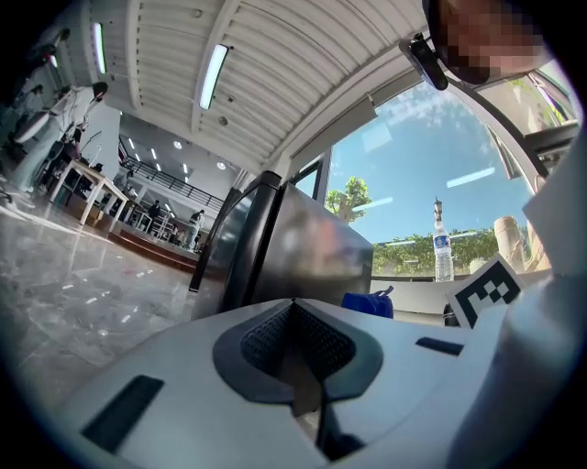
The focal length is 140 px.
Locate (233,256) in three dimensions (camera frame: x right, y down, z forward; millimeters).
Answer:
(-77, 32, 173)

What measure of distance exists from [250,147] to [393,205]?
3316 mm

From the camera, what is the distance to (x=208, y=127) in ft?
8.31

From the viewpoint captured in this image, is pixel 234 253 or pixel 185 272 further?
pixel 185 272

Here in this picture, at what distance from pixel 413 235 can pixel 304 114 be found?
2567mm

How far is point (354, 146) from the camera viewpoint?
156.0 cm

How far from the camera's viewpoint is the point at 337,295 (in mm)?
268

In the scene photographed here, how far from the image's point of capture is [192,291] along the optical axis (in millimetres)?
1027

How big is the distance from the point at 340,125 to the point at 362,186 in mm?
1088

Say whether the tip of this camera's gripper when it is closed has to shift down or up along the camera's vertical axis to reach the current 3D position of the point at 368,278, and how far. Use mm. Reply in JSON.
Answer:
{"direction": "down", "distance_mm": 79}

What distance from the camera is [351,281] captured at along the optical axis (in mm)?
305

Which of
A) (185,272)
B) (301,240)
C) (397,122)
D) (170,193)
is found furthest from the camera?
(170,193)

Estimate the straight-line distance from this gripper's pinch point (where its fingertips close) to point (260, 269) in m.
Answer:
0.09

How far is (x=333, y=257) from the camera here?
277 mm

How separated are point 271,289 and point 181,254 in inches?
107.51

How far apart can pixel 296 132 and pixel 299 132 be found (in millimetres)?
63

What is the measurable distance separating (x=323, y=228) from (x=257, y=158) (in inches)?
147.04

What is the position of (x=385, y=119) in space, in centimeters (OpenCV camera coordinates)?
(117.3, -142.2, 125.2)

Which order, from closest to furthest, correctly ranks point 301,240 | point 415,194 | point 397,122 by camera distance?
point 301,240, point 415,194, point 397,122

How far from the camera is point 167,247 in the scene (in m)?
2.03

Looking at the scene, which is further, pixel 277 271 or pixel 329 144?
pixel 329 144

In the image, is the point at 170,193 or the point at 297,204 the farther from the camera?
the point at 170,193

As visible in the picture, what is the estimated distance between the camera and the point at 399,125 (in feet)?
3.58

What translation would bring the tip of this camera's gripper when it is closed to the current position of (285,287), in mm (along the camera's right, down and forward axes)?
(-18, 30, 93)

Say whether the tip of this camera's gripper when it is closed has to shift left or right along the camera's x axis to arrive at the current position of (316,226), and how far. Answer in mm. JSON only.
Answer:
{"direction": "right", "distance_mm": 39}

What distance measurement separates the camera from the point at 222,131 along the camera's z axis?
2631 mm

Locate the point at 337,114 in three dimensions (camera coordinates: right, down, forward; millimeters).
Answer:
(699, -1799, 1684)
